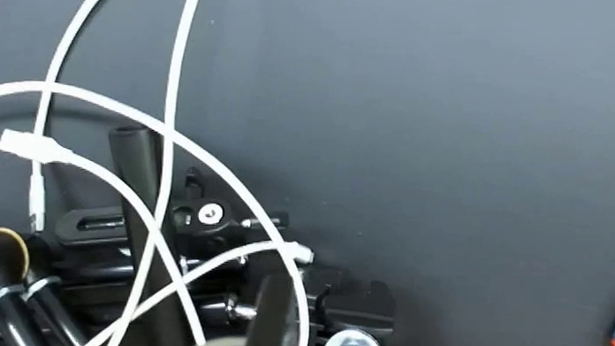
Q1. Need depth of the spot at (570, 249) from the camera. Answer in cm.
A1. 45.3 cm

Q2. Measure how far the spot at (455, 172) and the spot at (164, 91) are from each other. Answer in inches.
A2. 8.2 in

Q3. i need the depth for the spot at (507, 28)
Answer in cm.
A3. 43.2 cm

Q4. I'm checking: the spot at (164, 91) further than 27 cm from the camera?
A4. Yes

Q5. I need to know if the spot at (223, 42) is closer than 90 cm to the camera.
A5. Yes

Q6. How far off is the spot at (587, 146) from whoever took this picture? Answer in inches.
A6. 17.3 in

